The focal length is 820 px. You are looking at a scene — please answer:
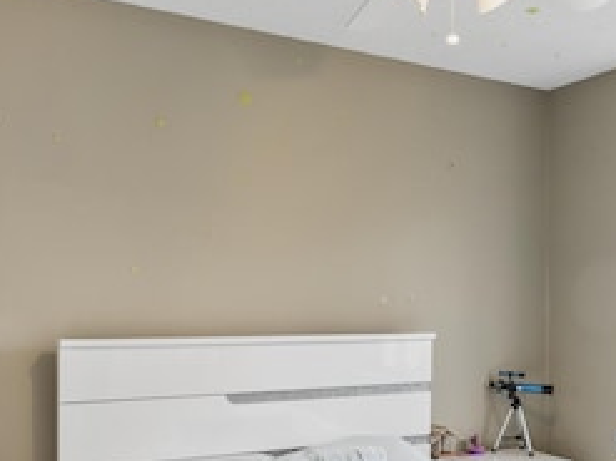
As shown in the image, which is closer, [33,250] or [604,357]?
[33,250]

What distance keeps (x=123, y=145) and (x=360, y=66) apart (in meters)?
1.20

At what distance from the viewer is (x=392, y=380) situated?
3.73 m

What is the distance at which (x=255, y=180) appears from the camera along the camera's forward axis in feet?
12.0

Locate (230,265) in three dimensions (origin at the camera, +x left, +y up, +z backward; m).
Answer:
(0.32, -0.16, -3.59)

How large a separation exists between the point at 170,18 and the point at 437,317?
6.06 ft

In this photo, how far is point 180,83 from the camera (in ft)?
11.6

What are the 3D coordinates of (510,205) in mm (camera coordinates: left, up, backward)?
(-1093, 131, -4328)

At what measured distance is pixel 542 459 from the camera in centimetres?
387

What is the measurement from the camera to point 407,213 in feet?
13.2

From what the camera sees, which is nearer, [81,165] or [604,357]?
[81,165]

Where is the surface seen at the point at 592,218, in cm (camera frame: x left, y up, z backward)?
(-148, 6, -412)

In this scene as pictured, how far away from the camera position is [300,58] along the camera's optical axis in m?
3.80

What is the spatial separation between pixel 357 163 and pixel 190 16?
0.97 metres

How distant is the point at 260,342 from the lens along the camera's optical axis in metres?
3.43

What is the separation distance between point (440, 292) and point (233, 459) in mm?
1418

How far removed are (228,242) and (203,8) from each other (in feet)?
3.14

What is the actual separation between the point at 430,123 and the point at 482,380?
1.35m

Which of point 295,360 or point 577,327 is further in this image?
point 577,327

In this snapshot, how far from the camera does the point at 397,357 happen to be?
148 inches

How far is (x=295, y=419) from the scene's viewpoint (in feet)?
11.4
